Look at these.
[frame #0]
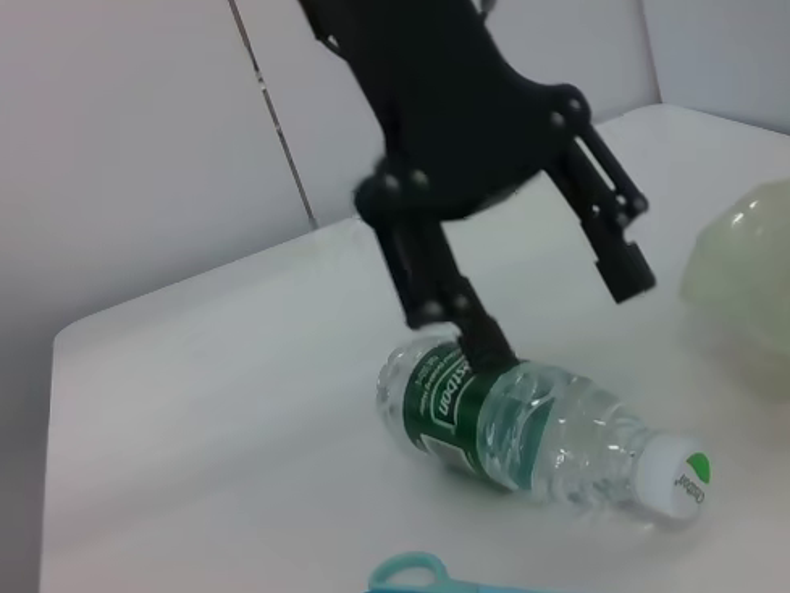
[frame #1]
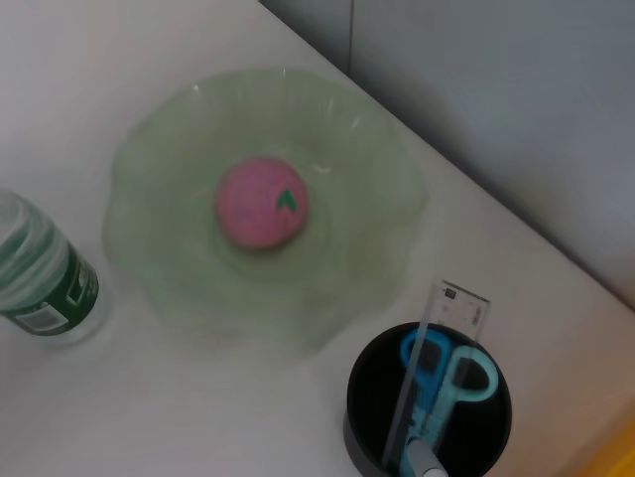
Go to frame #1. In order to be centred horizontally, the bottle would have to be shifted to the right.
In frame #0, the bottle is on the right.
